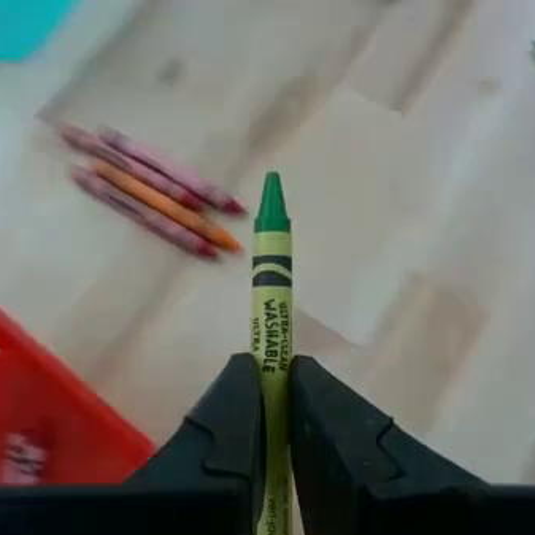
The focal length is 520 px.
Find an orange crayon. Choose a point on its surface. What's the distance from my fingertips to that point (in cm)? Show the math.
Where the fingertips would meet: at (276, 380), depth: about 11.0 cm
Orange crayon: at (116, 177), depth: about 27.0 cm
Forward = object depth - fingertip depth = 27.0 - 11.0 = 16.0 cm
Right of the fingertips: about -6.9 cm
Down from the fingertips: about -7.9 cm
Straight-line distance = sqrt(forward^2 + right^2 + down^2) = sqrt(16.0^2 + (-6.9)^2 + (-7.9)^2) = 19.1 cm
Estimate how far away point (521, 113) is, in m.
0.285
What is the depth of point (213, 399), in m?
0.083
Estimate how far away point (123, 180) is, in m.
0.269
